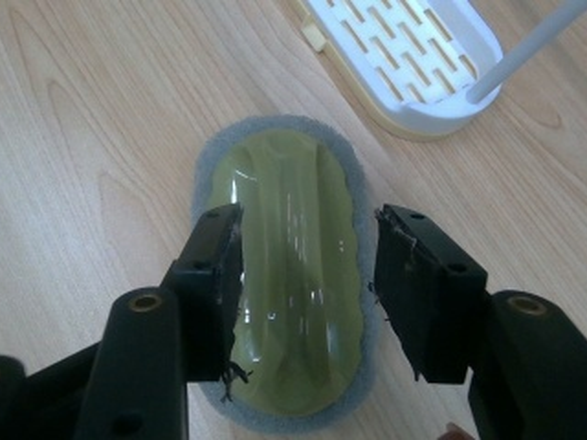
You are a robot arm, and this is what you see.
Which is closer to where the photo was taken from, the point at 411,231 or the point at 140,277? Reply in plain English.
The point at 411,231 sits closer.
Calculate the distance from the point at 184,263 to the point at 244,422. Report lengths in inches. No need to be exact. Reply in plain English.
I get 4 inches.
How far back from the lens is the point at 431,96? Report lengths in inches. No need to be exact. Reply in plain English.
Estimated at 8 inches.
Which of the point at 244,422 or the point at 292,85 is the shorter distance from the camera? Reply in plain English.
The point at 244,422 is the nearer one.
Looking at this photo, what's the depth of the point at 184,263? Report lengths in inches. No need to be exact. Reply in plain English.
Depth: 3 inches.
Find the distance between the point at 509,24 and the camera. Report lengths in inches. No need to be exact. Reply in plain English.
Roughly 9 inches from the viewpoint.
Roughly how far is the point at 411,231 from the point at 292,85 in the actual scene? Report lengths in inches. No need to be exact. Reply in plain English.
It comes to 6 inches.
